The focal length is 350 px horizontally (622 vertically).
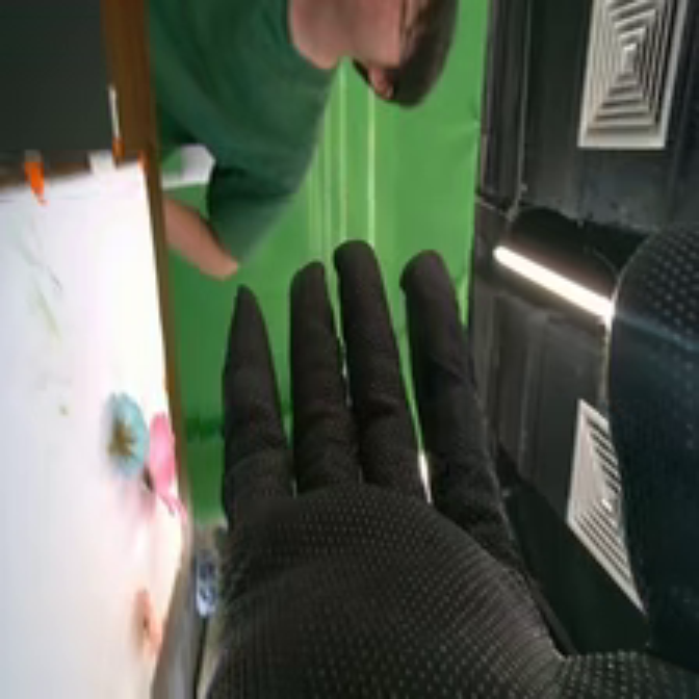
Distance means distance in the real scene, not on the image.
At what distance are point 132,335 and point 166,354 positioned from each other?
0.11 m

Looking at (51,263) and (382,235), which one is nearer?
(51,263)

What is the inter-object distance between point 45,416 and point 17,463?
27 mm

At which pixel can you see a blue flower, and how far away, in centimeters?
(126, 435), 29.2 centimeters

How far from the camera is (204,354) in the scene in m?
1.36

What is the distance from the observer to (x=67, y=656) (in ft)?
0.73

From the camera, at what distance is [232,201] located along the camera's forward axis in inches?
33.78

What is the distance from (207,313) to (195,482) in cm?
38.8

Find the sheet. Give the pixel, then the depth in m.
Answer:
(60, 360), 0.227 m

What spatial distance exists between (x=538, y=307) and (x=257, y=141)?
234.5 cm

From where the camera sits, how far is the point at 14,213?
0.628 feet

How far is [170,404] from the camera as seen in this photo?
456 mm

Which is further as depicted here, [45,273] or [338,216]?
[338,216]

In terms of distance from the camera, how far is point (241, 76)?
0.71 metres

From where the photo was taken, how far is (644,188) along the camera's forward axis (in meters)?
1.79

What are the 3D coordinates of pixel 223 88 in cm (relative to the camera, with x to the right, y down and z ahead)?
(-26.9, -30.1, 72.6)

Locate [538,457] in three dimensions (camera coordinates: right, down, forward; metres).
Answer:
(1.377, 0.461, 2.608)

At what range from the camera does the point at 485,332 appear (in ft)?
10.31

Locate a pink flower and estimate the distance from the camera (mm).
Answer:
[163, 460], 353 mm

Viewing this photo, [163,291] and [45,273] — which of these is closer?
[45,273]
